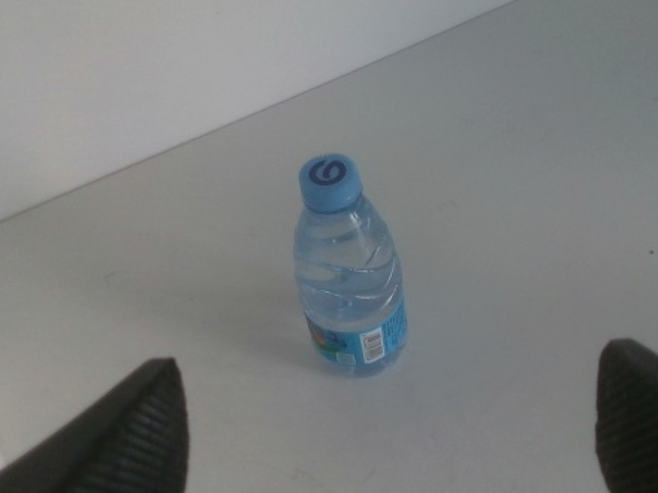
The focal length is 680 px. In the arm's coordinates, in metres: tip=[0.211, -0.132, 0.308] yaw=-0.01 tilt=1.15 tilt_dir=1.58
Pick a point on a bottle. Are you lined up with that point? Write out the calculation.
Bottle: pixel (349, 277)
Going straight down, the gripper lands: below the image
Gap right in the image ~ -0.029 m
Gap up in the image ~ 0.187 m
Image right, in the arm's axes = (cos(yaw), sin(yaw)) = (cos(-0.01), sin(-0.01)) = (1.000, -0.010)
Image up, in the arm's axes = (-sin(yaw), cos(yaw)) = (0.010, 1.000)
Move = gap right * image right + gap up * image up = -0.029 * (1.000, -0.010) + 0.187 * (0.010, 1.000) = (-0.027, 0.187) m
Target = tip + move = (0.211, -0.132) + (-0.027, 0.187) = (0.184, 0.055) m
Distance to move = sqrt((-0.027)**2 + 0.187**2) = 0.189 m
Lined up (within 0.02 m)? 0.189 >= 0.02, so no
